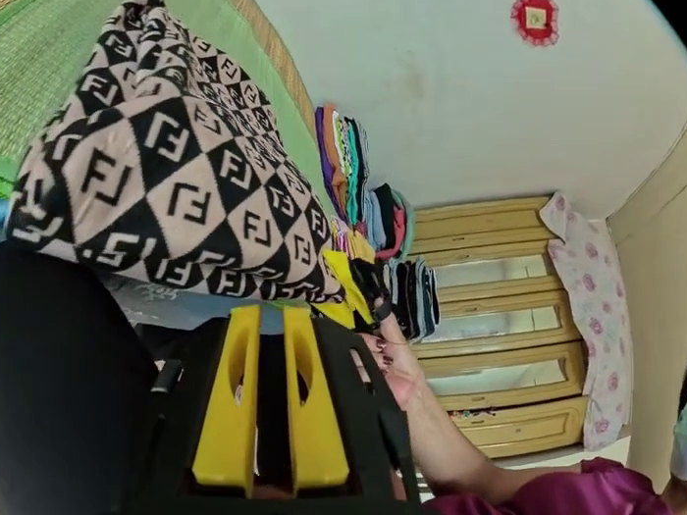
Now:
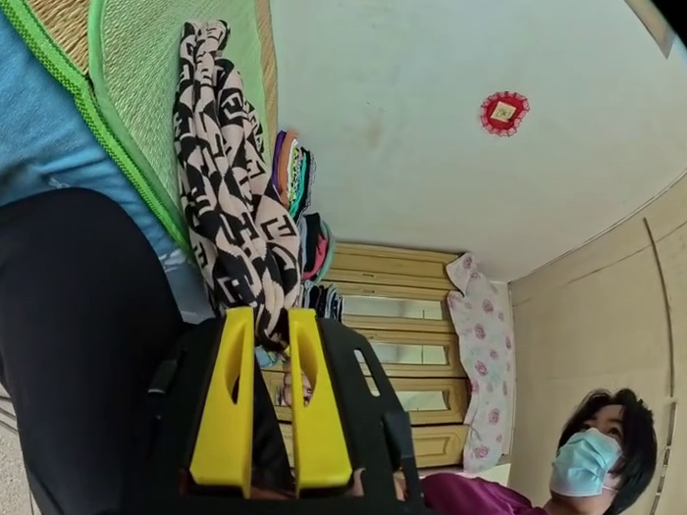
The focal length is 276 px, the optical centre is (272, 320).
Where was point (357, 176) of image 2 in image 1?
[416, 132]
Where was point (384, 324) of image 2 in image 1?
[487, 291]
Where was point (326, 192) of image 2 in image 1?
[389, 158]
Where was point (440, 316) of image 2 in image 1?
[544, 271]
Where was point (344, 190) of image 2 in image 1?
[407, 152]
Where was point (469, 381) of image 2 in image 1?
[585, 343]
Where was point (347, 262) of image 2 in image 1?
[433, 229]
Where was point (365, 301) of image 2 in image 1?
[462, 269]
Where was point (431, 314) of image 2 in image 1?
[535, 271]
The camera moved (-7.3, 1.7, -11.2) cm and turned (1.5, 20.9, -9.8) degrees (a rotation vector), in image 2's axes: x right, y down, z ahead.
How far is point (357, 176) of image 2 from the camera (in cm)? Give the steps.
Same point in image 1: (416, 132)
Lens distortion: too large to triangulate
Estimated depth ≈ 172.7 cm
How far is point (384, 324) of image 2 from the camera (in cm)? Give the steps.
Same point in image 1: (487, 291)
Lens distortion: too large to triangulate
Estimated depth ≈ 239.3 cm
